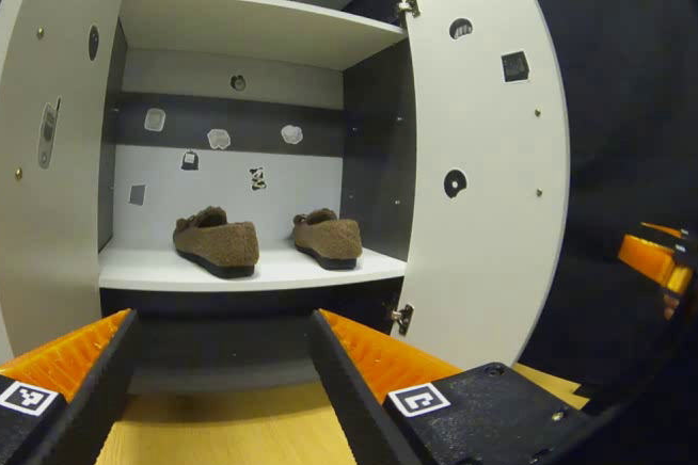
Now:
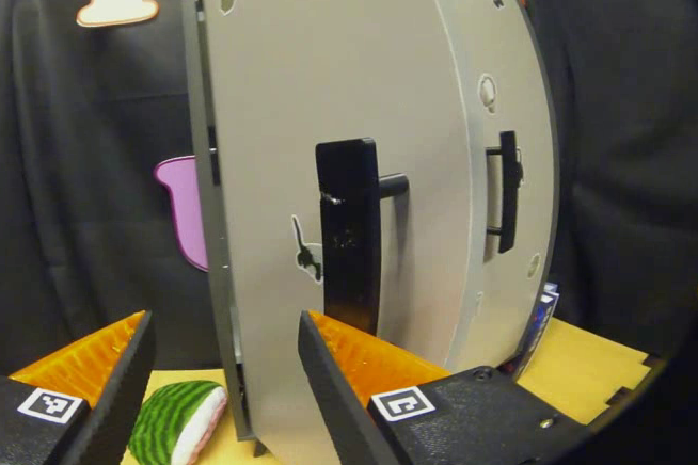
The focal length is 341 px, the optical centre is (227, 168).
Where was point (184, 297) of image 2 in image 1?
hidden
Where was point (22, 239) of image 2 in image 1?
out of view
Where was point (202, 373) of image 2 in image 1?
hidden
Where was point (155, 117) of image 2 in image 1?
hidden
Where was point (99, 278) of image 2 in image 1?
hidden
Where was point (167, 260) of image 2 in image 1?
hidden
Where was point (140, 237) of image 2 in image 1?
hidden
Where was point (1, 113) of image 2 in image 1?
out of view
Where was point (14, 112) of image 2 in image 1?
out of view
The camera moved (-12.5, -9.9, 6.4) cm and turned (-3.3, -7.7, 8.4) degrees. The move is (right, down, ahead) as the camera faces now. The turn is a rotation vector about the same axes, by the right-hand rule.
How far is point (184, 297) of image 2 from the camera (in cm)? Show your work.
In image 1: hidden, so can't triangulate
Estimated depth ~ 70.0 cm
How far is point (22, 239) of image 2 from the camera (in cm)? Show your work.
In image 1: out of view, so can't triangulate
Estimated depth ~ 54.3 cm
